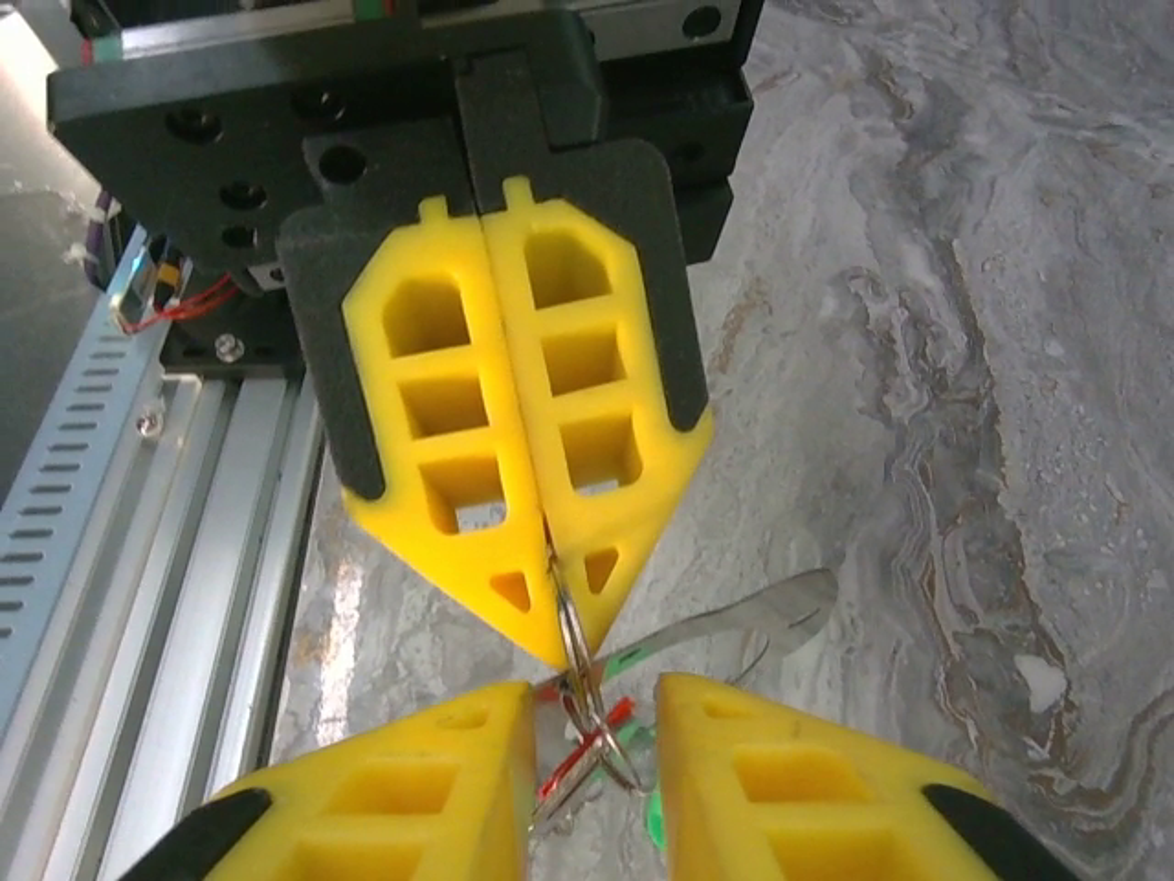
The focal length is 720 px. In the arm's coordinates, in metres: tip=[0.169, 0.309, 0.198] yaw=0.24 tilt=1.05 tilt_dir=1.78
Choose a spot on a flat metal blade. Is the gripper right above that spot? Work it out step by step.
Flat metal blade: at (734, 624)
Going straight down, the gripper lands at: (574, 850)
Gap right in the image ≈ 0.065 m
Gap up in the image ≈ 0.079 m
Image right, in the arm's axes = (cos(yaw), sin(yaw)) = (cos(0.24), sin(0.24)) = (0.971, 0.238)
Image up, in the arm's axes = (-sin(yaw), cos(yaw)) = (-0.238, 0.971)
Move = gap right * image right + gap up * image up = 0.065 * (0.971, 0.238) + 0.079 * (-0.238, 0.971) = (0.044, 0.092) m
Target = tip + move = (0.169, 0.309) + (0.044, 0.092) = (0.213, 0.401) m
Distance to move = sqrt(0.044^2 + 0.092^2) = 0.102 m
Lined up (within 0.02 m)? 0.102 >= 0.02, so no
